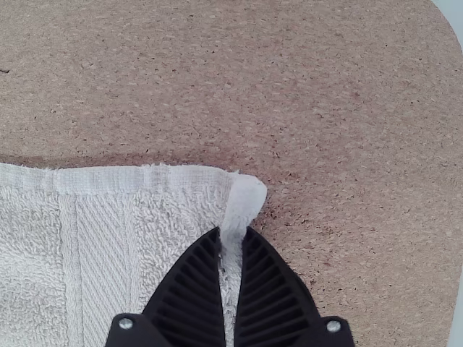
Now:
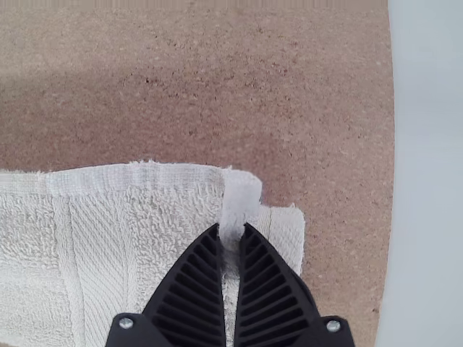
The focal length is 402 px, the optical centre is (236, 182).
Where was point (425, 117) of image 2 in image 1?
out of view
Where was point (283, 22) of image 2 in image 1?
[311, 184]
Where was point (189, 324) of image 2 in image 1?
on the gripper
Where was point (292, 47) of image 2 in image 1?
[325, 233]
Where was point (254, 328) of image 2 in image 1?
on the gripper
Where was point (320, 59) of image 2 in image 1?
[366, 247]
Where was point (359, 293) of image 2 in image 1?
out of view
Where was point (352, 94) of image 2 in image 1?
[406, 292]
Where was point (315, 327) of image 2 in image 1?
on the gripper
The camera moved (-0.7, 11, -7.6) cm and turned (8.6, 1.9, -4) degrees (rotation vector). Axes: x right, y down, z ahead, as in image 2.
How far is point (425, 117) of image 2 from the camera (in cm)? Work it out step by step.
Same point in image 1: out of view, so can't triangulate
Depth by eye ≈ 20.4 cm
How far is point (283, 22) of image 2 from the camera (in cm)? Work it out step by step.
Same point in image 1: (311, 184)
Lens distortion: too large to triangulate
Depth by eye ≈ 20.4 cm
